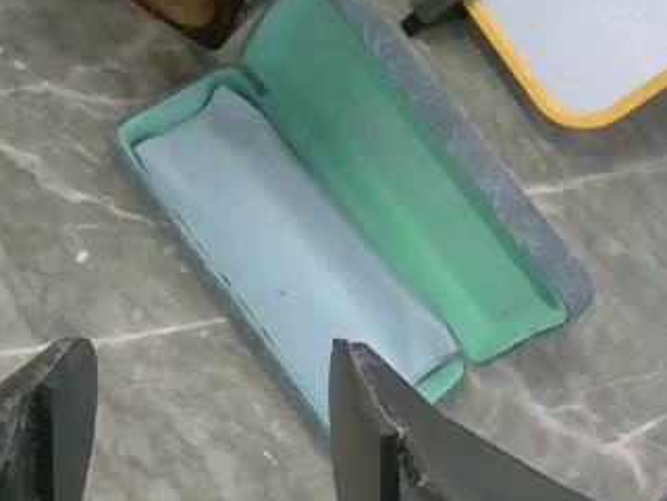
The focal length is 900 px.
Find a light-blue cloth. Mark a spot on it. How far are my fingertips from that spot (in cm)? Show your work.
Where the fingertips would meet: pixel (212, 365), depth ≈ 14.9 cm
Light-blue cloth: pixel (312, 285), depth ≈ 36.1 cm
Ahead = object depth - fingertip depth = 36.1 - 14.9 = 21.2 cm
Right of the fingertips ≈ 3.2 cm
Down from the fingertips ≈ -0.5 cm
Straight-line distance = sqrt(ahead^2 + right^2 + down^2) = sqrt(21.2^2 + 3.2^2 + (-0.5)^2) = 21.4 cm
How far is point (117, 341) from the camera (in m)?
0.34
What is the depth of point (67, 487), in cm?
12.6
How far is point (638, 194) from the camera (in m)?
0.44
